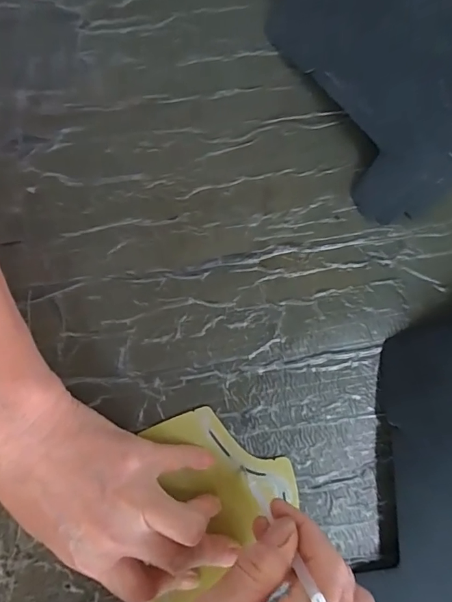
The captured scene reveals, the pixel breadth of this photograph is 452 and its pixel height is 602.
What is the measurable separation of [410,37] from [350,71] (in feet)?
0.144

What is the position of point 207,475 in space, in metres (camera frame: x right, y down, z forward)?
(-0.012, 0.112, 0.281)

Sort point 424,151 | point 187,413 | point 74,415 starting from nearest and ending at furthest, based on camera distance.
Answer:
point 74,415 → point 187,413 → point 424,151

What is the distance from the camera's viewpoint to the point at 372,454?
0.298 meters

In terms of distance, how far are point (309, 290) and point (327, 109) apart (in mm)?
142

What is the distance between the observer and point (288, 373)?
304 millimetres

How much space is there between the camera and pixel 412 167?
0.323 meters

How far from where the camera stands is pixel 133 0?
1.124 ft

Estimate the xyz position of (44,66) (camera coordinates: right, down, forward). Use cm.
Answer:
(-13.7, -17.7, 32.5)

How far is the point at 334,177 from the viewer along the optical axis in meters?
0.330

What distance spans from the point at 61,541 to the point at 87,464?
1.57 inches

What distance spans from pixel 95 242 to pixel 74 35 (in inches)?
6.57

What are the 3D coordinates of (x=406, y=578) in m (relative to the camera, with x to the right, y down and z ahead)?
(0.108, 0.167, 0.269)

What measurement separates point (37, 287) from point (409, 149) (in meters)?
0.281

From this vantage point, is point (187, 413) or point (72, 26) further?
point (72, 26)

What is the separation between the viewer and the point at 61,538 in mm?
216

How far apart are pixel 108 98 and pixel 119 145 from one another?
0.130ft

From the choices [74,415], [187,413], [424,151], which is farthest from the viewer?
[424,151]

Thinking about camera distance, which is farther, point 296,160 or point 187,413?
point 296,160

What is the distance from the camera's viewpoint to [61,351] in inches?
11.44

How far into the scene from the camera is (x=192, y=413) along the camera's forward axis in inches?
11.39

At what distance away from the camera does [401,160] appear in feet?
1.057
